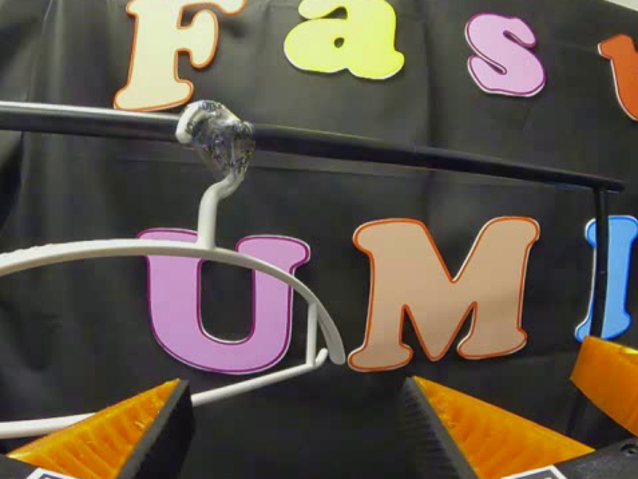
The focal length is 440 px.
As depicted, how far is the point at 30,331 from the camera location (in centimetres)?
62.0

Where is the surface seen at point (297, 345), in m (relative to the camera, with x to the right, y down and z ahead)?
(-0.032, 0.193, 0.661)

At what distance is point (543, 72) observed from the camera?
694 millimetres

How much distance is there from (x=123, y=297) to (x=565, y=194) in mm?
791

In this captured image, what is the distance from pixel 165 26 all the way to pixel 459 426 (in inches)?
32.62

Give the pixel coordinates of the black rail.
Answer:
(139, 127)

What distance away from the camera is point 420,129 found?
0.651m

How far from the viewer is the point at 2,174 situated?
1.872ft

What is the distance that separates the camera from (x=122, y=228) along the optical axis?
647 mm

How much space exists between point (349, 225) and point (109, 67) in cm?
54.4

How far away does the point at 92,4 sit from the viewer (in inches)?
25.88

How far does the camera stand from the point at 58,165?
64.5 centimetres

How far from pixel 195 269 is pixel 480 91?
599 millimetres

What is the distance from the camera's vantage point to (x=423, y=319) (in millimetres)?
649

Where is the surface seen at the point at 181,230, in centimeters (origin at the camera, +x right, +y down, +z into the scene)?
(-21.7, -1.2, 65.1)
